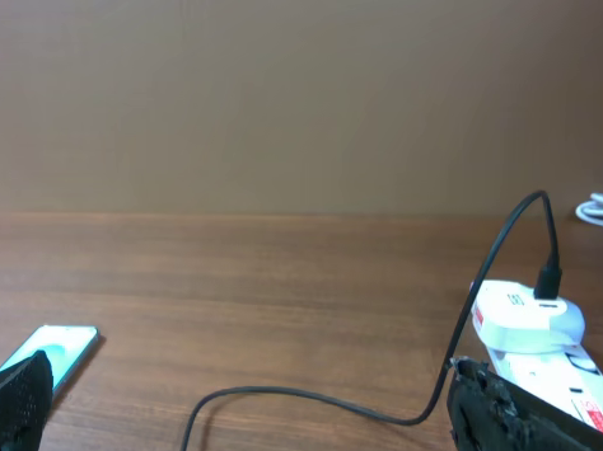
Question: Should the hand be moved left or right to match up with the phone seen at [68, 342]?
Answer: Left, no doubt.

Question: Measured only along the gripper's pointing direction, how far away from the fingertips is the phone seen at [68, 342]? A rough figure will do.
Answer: 23 centimetres.

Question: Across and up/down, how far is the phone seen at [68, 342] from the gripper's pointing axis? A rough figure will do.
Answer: Move the gripper 17 centimetres left and 19 centimetres down.

